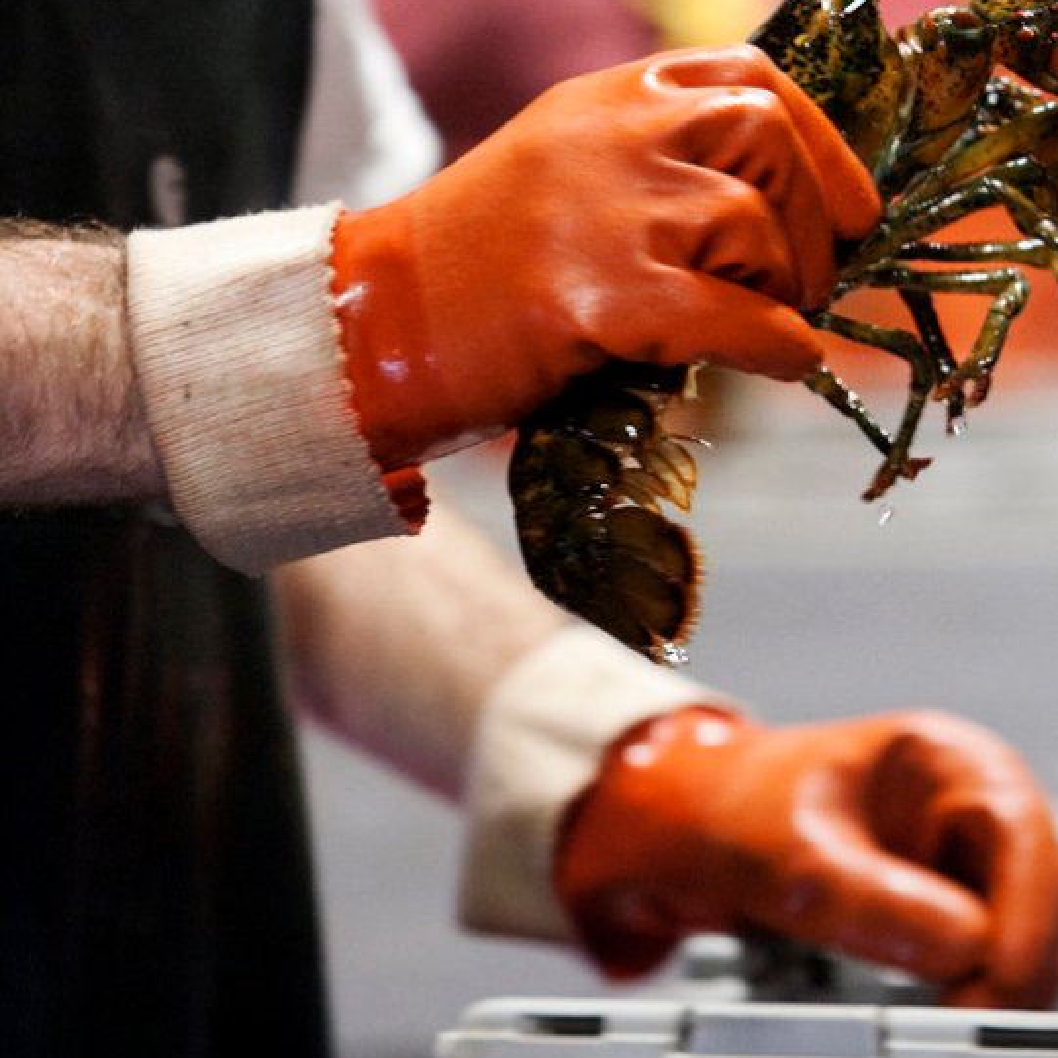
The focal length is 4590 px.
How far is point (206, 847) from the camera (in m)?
1.560
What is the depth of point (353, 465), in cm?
134.2
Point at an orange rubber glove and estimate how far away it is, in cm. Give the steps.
Position in the image: (598, 249)
Opposite edges: (345, 357), (843, 144)
Size in pixels = √((843 − 345)² + (357 − 144)²) = 542 px
Physical size ≈ 15.7 cm
Depth = focal length × physical size / size in pixels = 4590 × 15.7 / 542 = 133.0 cm
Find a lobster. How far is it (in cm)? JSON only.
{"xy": [927, 177], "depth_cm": 143.0}
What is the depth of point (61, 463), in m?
1.352
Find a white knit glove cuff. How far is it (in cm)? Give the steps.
Position in the image: (251, 388)
Opposite edges: (206, 224), (294, 557)
Size in pixels = √((294 − 206)² + (557 − 224)²) = 344 px
Physical size ≈ 10.1 cm
Depth = focal length × physical size / size in pixels = 4590 × 10.1 / 344 = 134.8 cm
